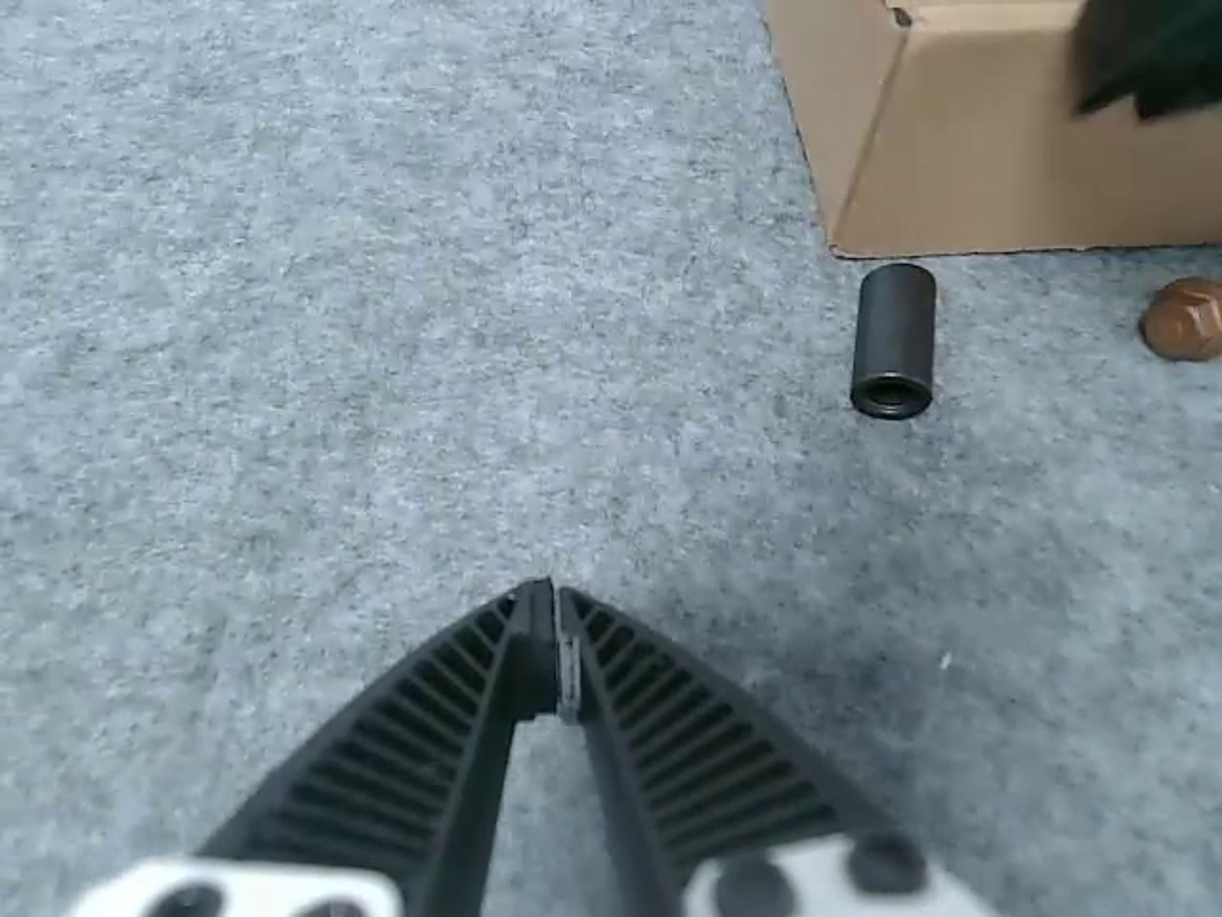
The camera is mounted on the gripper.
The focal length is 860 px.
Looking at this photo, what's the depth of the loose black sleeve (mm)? Maybe 200 mm.
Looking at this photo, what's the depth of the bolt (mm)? Maybe 206 mm.
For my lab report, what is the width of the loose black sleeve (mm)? roughly 18 mm
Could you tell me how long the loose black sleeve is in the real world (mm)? It's about 38 mm long.
